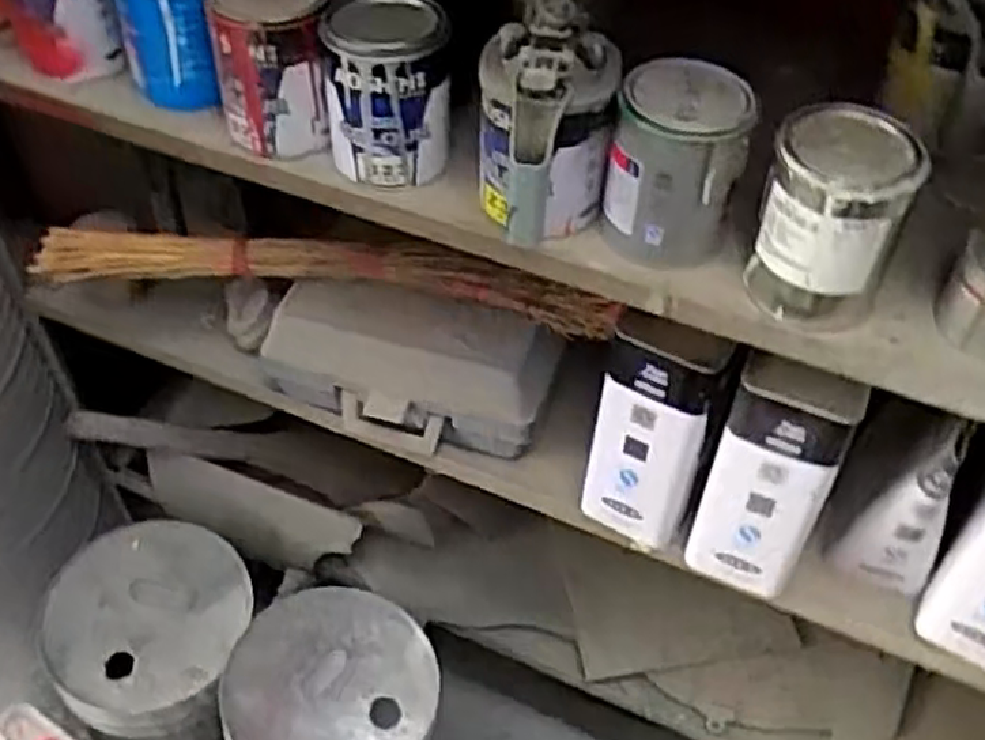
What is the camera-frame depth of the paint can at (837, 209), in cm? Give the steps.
Opposite edges: (860, 104), (812, 317)
Physical size across the view ~ 16.6 cm
Apparent size = sqrt((860 - 812)**2 + (317 - 104)**2) = 218 px
Focal length ~ 980 px
Depth = focal length * physical size / apparent size = 980 * 16.6 / 218 = 74.6 cm
